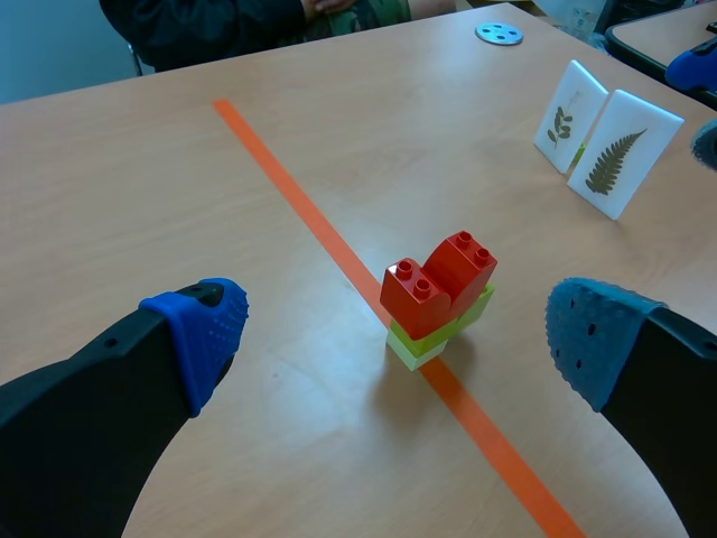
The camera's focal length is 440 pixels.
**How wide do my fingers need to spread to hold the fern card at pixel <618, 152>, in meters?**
Maybe 0.062 m.

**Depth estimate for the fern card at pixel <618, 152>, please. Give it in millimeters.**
The camera is 410 mm from the fern card at pixel <618, 152>.

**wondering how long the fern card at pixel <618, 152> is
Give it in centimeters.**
Approximately 10.0 cm.

